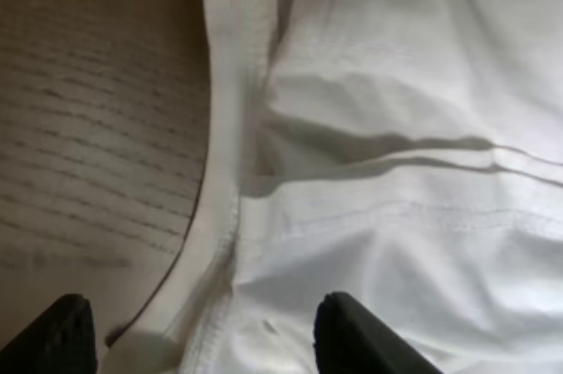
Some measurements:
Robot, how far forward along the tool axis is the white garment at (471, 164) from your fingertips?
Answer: 7.6 centimetres.
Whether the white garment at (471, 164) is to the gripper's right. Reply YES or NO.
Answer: YES.
